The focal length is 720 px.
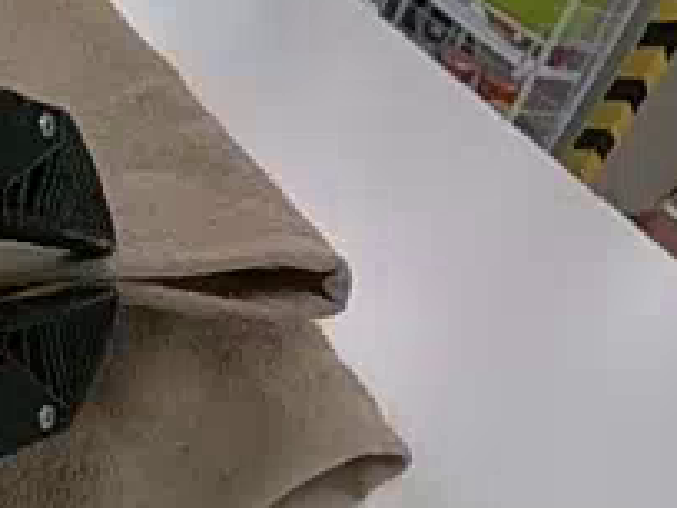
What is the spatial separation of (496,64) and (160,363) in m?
2.063

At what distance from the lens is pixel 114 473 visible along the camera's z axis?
0.211 m

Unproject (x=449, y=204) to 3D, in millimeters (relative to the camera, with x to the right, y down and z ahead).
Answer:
(71, -32, 460)

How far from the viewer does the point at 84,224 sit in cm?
18.0

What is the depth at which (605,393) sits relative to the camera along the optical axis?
355 mm

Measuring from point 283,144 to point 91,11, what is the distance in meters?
0.131

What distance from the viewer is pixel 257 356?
0.784ft

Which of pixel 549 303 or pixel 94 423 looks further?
pixel 549 303

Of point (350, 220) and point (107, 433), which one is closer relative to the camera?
point (107, 433)

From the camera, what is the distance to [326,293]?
0.229m

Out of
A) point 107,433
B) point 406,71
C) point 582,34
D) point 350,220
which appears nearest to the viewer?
point 107,433

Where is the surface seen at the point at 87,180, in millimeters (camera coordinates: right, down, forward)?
(-62, -18, 179)

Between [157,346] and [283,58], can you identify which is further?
[283,58]

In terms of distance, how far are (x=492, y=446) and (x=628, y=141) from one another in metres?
2.431

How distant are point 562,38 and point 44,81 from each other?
151.7 centimetres

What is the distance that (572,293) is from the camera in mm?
424

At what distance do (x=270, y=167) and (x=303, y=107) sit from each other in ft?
0.318

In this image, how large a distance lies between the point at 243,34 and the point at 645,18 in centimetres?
191.7

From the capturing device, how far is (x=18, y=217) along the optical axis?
6.24 inches

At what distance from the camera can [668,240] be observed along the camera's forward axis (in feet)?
9.240

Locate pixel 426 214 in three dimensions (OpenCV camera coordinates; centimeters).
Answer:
(5.4, -2.4, 43.8)

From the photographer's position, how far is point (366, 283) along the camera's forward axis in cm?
35.7

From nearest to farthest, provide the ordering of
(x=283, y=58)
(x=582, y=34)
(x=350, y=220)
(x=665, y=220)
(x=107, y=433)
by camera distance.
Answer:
(x=107, y=433) < (x=350, y=220) < (x=283, y=58) < (x=582, y=34) < (x=665, y=220)
